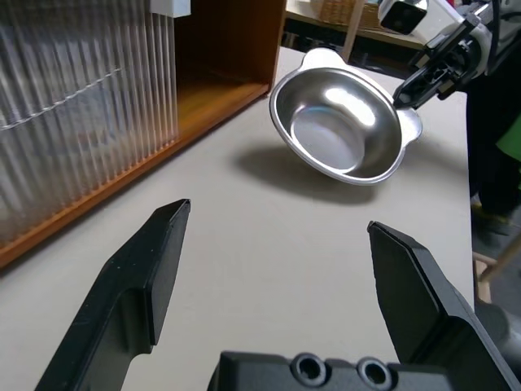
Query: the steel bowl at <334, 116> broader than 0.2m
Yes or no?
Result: no
